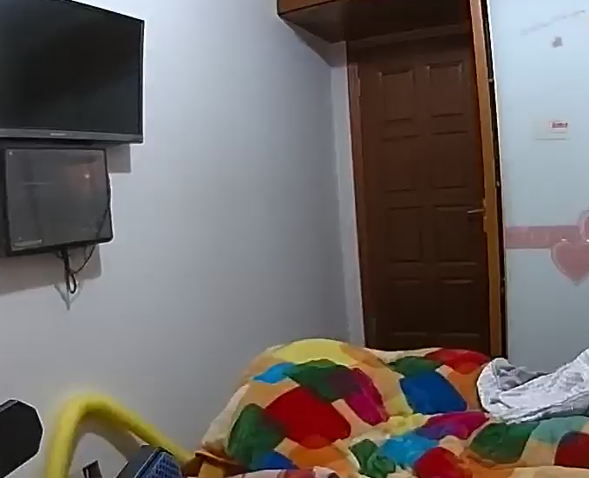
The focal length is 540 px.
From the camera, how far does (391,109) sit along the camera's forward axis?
10.327 feet

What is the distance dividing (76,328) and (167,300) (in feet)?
1.469

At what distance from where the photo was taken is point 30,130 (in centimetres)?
138.9

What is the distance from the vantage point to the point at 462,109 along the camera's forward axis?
2.912 m

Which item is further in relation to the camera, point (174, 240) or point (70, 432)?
point (174, 240)

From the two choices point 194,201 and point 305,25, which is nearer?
point 194,201

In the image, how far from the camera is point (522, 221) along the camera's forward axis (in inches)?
87.66

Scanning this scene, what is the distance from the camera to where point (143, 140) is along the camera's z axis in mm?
1905

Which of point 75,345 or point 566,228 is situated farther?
point 566,228

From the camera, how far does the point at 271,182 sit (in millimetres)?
2675

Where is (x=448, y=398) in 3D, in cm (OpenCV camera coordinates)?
(36.6, 38.3, 121.2)

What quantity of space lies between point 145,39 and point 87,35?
1.205 feet

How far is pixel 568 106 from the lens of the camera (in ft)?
6.831

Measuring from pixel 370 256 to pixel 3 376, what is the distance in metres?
2.367

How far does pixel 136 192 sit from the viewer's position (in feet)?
6.113

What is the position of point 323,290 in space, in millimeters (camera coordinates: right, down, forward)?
(170, 295, 3103)

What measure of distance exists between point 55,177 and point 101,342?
0.551 m

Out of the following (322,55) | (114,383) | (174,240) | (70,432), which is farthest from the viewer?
(322,55)

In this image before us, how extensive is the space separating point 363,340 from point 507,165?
1552 mm

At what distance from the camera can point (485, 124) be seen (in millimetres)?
2266

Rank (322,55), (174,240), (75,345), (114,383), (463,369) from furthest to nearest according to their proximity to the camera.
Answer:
(322,55) → (174,240) → (114,383) → (75,345) → (463,369)

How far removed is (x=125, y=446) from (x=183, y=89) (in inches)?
53.49

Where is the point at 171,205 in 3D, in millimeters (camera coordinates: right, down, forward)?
(-474, -135, 2025)
